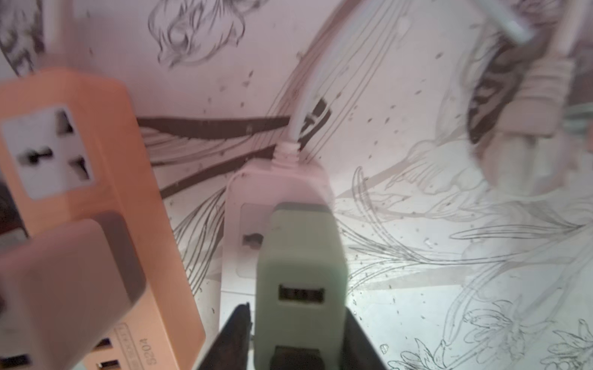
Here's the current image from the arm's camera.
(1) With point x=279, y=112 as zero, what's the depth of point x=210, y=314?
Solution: Point x=210, y=314 sits 26 millimeters further back.
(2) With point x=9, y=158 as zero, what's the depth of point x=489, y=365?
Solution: Point x=489, y=365 sits 56 millimeters further back.
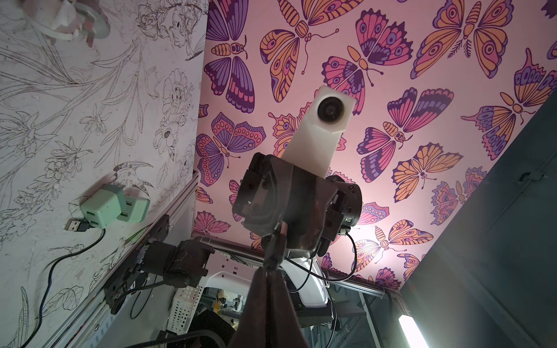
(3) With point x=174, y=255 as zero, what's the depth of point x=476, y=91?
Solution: Point x=476, y=91 sits 103 millimeters further back.
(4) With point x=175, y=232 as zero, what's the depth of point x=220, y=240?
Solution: Point x=220, y=240 sits 205 millimeters further back.
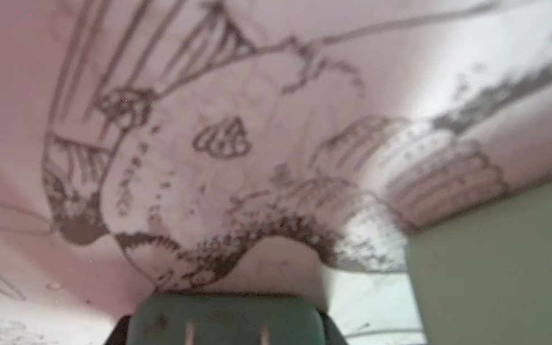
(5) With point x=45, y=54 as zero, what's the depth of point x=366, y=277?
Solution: Point x=366, y=277 sits 48 millimeters further back.
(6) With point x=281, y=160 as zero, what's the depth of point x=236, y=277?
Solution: Point x=236, y=277 sits 29 millimeters further back.
